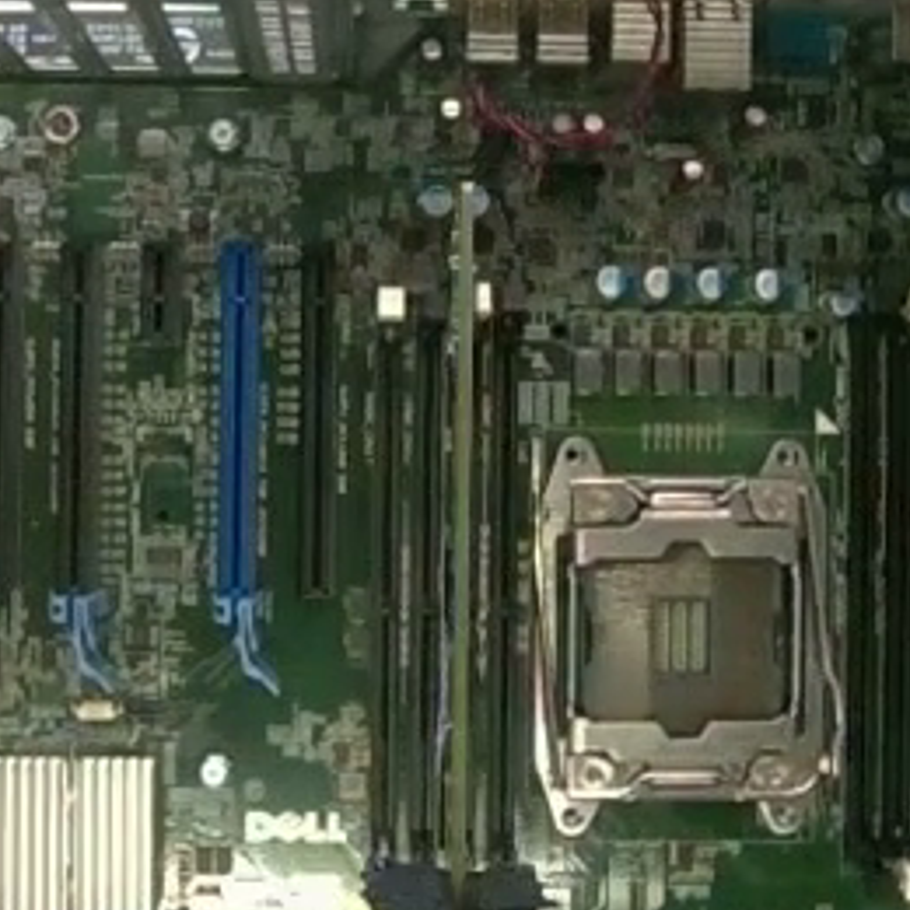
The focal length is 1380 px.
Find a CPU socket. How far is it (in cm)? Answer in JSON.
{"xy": [687, 670], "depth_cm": 35.8}
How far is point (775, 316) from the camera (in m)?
0.36
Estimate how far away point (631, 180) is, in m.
0.36
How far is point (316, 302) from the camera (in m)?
0.35
